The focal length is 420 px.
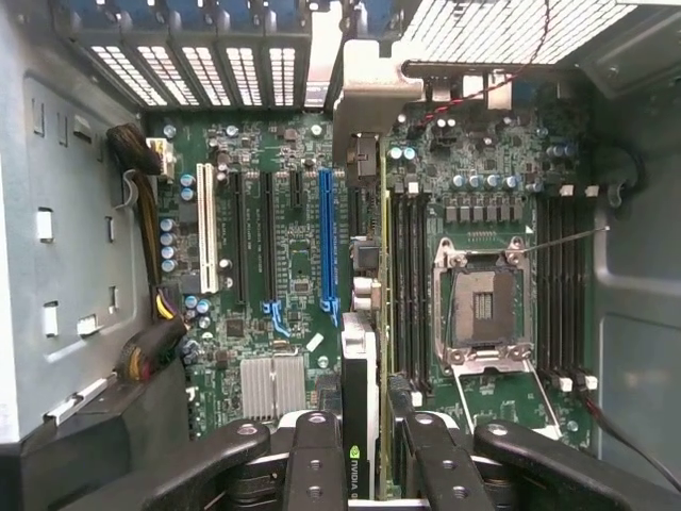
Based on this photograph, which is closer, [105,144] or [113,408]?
[113,408]

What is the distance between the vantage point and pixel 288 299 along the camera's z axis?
297 mm

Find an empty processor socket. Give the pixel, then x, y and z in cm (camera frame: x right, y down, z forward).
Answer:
(484, 303), at (10.9, 3.2, 31.3)

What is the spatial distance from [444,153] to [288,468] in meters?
0.27

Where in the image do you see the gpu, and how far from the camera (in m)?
(362, 373), 0.126 m

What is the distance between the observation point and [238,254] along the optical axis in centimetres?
28.5

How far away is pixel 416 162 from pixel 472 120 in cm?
5.3

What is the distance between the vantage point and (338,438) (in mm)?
98

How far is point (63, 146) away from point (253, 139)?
0.13 meters

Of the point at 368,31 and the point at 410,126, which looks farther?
the point at 410,126

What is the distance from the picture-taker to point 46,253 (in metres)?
0.17

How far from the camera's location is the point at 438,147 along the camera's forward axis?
303 millimetres

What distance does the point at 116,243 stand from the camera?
235 millimetres

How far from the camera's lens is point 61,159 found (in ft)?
0.59

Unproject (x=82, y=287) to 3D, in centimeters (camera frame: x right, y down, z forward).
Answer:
(-12.1, 1.3, 19.6)

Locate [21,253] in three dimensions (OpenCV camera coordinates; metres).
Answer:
(-0.116, -0.003, 0.152)

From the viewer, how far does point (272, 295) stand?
28.6 cm

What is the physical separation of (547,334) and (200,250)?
0.26 m

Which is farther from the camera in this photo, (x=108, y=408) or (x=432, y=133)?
(x=432, y=133)
